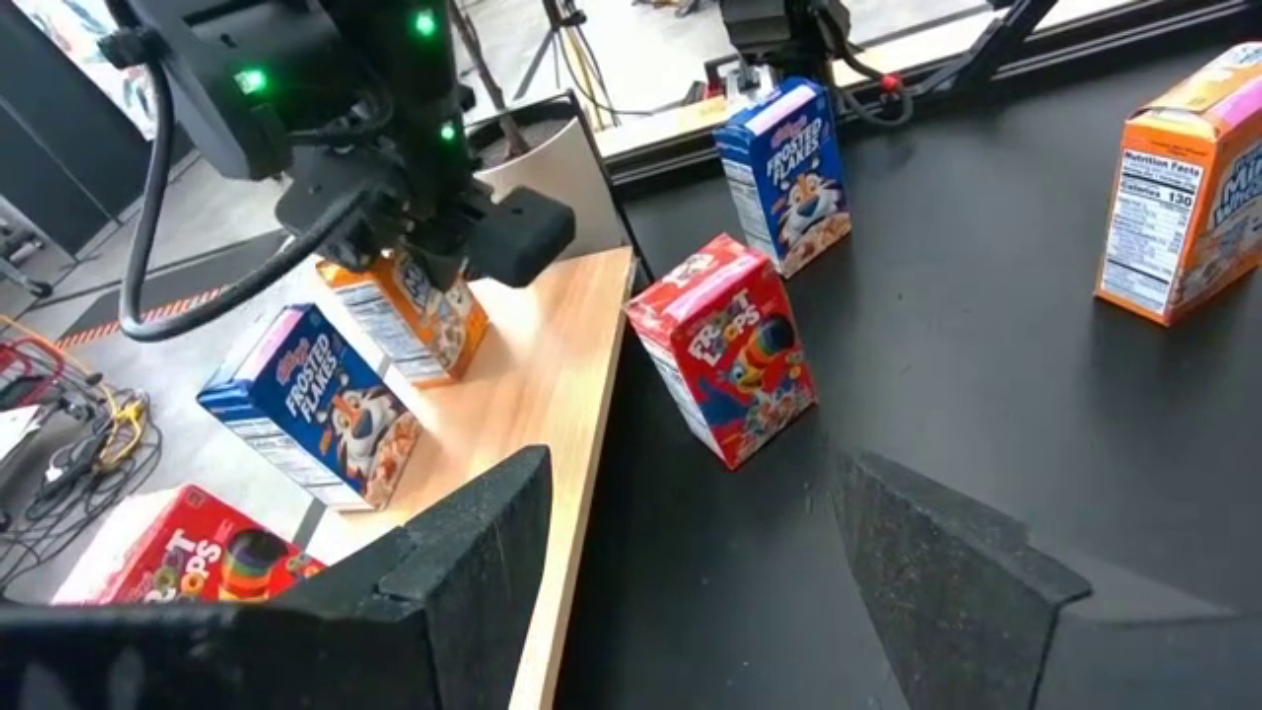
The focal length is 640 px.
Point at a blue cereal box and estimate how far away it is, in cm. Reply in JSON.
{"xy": [777, 139], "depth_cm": 42.7}
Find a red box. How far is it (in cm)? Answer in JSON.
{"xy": [712, 316], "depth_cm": 32.8}
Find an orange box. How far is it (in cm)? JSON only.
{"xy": [1186, 215], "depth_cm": 30.7}
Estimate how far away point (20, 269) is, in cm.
419.2
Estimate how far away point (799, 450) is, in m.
0.386
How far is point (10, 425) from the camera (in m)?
2.615
